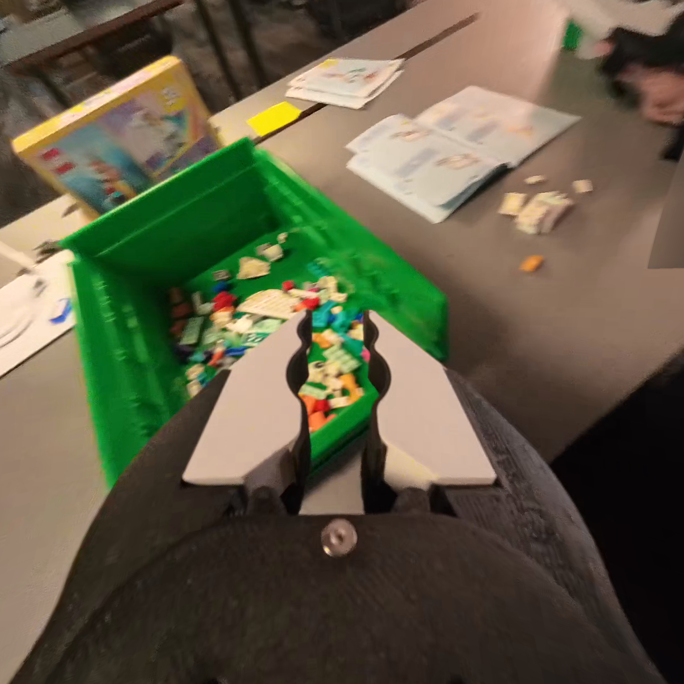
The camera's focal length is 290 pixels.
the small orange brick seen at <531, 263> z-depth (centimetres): 27.5
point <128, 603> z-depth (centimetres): 4.3
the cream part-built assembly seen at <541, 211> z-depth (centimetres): 27.9
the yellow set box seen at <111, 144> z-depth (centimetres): 32.0
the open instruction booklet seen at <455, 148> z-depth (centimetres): 34.9
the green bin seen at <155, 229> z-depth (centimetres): 30.1
